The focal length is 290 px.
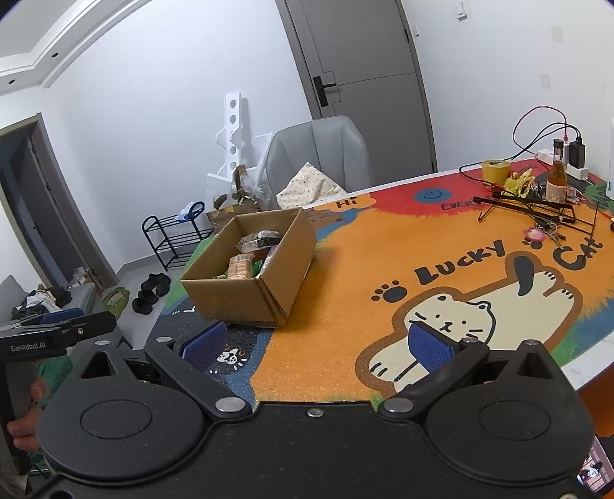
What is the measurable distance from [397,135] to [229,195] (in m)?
1.388

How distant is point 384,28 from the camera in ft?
5.193

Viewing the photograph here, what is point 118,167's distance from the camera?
2087 mm

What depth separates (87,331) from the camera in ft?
0.575

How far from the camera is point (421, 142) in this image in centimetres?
204.8

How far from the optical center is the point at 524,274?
0.358 metres

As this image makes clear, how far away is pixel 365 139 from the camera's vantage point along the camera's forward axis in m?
2.057

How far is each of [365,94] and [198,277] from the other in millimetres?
1944

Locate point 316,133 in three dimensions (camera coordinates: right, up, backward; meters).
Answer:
(0.004, 0.565, -1.272)

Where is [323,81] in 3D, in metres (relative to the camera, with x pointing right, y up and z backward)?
(0.060, 1.245, -1.824)

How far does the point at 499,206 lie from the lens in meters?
0.527

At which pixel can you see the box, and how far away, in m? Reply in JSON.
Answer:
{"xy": [248, 265], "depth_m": 0.500}

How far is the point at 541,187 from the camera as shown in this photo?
1.638 ft

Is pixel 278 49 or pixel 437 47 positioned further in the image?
pixel 278 49

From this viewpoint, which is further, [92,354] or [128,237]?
[128,237]

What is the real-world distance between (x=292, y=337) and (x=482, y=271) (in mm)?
310

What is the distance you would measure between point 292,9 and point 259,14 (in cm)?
24.1

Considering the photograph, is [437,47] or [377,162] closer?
[437,47]
